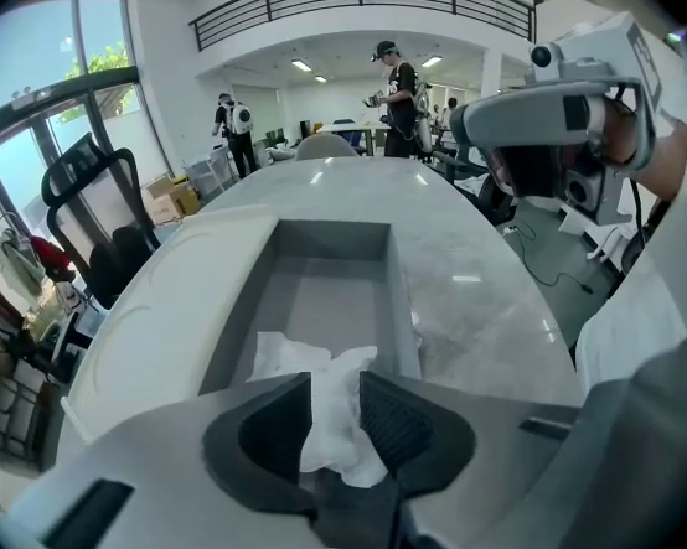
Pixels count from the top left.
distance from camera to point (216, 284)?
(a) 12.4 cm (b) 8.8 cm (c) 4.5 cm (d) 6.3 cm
(a) 12.4 cm
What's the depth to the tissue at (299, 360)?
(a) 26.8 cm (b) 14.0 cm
(b) 14.0 cm
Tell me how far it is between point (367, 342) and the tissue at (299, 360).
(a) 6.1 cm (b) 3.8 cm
(a) 6.1 cm
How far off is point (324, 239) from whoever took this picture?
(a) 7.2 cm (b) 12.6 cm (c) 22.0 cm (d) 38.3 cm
(c) 22.0 cm
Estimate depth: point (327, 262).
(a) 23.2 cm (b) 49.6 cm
(a) 23.2 cm
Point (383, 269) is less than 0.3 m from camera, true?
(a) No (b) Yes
(b) Yes
